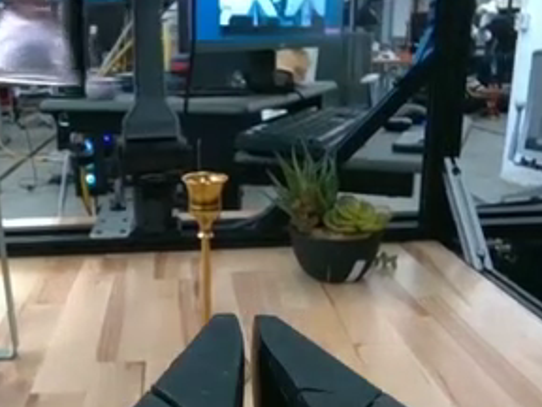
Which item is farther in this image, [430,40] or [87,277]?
[430,40]

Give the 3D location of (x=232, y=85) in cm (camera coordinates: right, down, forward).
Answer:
(-6.6, -19.1, 100.7)

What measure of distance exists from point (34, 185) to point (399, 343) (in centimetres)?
255.6

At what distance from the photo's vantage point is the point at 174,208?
2.247 feet

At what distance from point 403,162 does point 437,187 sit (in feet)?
0.412

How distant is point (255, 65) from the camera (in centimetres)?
100.7

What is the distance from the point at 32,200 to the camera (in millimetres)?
2509

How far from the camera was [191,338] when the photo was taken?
483 mm

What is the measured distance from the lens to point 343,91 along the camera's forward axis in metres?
1.285

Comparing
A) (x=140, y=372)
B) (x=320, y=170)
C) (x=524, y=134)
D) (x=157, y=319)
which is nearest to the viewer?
(x=140, y=372)

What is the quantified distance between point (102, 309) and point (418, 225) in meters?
0.370

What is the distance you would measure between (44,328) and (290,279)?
235 millimetres

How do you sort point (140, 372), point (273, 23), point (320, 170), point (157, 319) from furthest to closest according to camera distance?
point (273, 23) > point (320, 170) > point (157, 319) > point (140, 372)

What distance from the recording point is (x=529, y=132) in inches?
96.61

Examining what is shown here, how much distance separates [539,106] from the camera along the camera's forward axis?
2459 millimetres

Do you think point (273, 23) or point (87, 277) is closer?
point (87, 277)

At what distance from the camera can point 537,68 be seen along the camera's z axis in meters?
2.487

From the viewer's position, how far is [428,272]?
0.623 meters

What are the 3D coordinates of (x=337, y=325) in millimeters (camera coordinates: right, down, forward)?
(54, 101, 514)

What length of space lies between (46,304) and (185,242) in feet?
0.594

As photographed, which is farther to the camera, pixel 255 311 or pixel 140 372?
pixel 255 311

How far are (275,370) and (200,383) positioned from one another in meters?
0.014

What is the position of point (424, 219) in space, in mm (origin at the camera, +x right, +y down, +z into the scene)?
(167, 19, 707)
